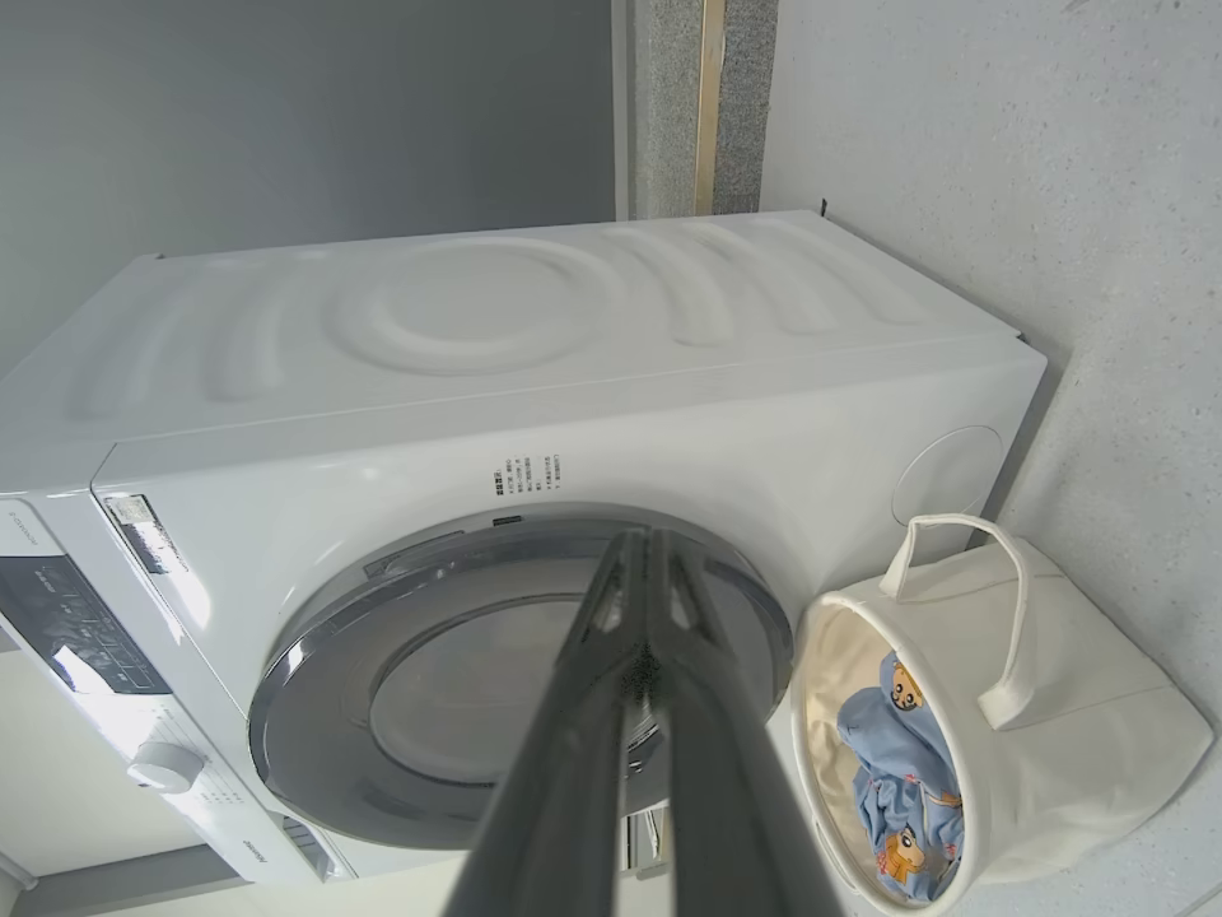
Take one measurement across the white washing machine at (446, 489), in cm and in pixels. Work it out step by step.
True size ≈ 89.8 cm
Edges: (130, 773), (754, 215)
Size in the image = √((754 - 130)² + (773 - 215)²) = 837 px
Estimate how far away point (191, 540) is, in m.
0.427
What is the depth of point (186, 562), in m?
0.434
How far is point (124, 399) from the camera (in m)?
0.441
